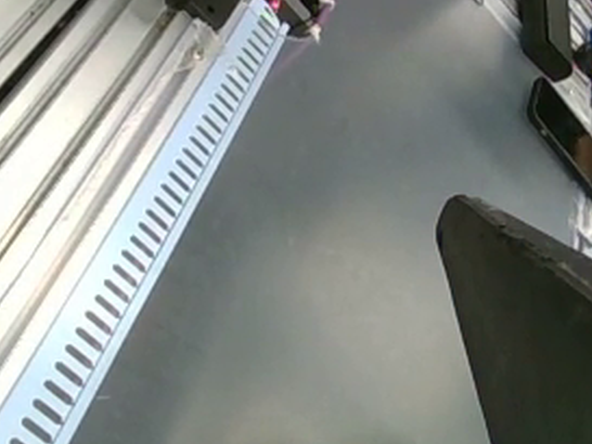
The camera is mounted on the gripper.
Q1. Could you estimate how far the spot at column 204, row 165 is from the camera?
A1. Looks like 21.3 in.

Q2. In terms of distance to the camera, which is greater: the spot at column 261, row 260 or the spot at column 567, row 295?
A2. It would be the spot at column 261, row 260.

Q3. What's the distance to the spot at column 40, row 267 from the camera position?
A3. Somewhere near 17.1 in.

